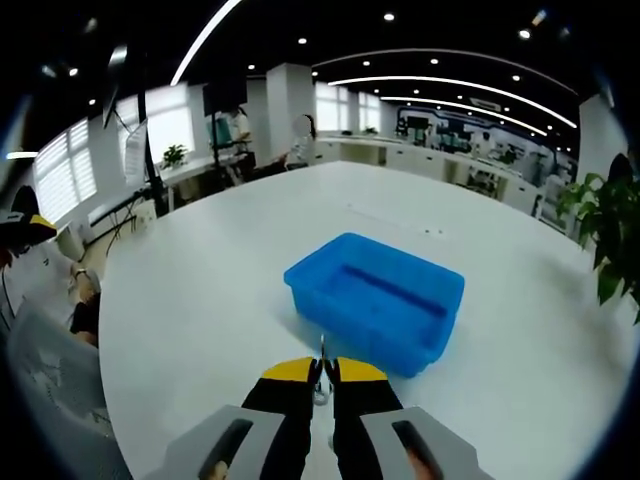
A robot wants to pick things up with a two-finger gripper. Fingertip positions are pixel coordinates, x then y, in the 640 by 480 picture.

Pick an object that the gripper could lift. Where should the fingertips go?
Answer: [[363, 372], [371, 318]]

